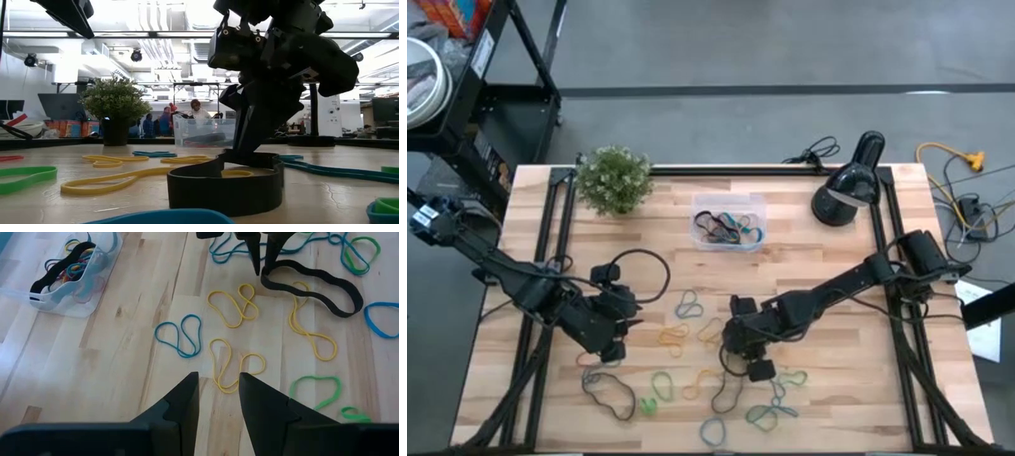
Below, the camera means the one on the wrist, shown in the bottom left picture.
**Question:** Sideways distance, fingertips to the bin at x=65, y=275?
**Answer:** left by 24.1 cm

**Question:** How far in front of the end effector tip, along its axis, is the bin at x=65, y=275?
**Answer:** 26.3 cm

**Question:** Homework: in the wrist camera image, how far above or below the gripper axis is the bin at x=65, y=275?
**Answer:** up by 5.3 cm

